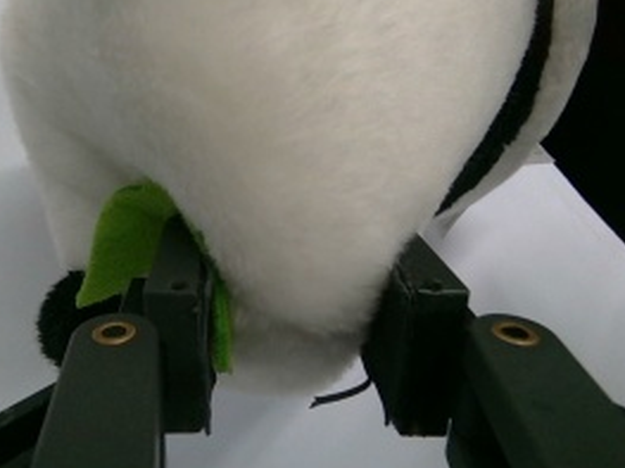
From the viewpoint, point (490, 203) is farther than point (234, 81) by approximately 29.3 cm.
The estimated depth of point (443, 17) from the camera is 9.6 cm.
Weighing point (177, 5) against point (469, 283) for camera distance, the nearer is point (177, 5).
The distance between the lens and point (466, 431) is 7.6 cm.
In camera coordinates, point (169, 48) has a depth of 8.5 cm.
